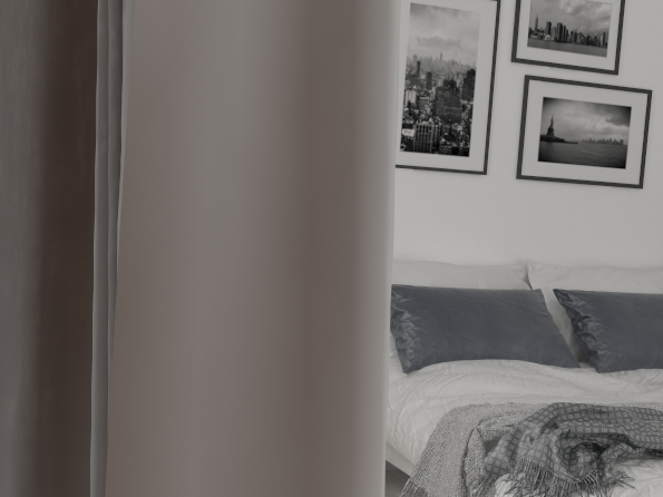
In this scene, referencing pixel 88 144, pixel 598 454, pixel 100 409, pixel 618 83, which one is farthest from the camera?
pixel 618 83

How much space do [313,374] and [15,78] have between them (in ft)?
1.49

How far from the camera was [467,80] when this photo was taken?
461 centimetres

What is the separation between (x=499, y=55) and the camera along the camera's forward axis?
4663 millimetres

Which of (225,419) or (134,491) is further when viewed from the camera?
(225,419)

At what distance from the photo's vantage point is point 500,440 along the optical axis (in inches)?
114

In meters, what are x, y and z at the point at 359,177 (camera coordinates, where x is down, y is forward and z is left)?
(-0.02, 0.31, -0.01)

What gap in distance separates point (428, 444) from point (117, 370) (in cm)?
307

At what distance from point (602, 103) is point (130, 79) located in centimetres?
487

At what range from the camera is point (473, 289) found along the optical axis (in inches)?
166

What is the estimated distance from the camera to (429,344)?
388cm

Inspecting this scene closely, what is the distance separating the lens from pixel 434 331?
154 inches

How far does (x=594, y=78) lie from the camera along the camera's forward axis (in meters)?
4.86

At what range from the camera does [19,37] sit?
26.3 inches

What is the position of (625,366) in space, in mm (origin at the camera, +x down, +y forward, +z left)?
(500, 4191, -1249)

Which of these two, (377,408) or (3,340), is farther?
(3,340)

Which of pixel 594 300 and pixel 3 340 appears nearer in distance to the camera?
pixel 3 340

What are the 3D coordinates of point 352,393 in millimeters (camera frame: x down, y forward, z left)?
(45, 305, -7)

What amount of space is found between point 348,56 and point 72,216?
0.41 meters

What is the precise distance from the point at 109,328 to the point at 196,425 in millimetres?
268

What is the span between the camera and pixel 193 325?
0.88 feet

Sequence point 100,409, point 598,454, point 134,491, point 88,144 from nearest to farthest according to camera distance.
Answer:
point 134,491 → point 100,409 → point 88,144 → point 598,454

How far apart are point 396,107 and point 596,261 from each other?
4.79 m
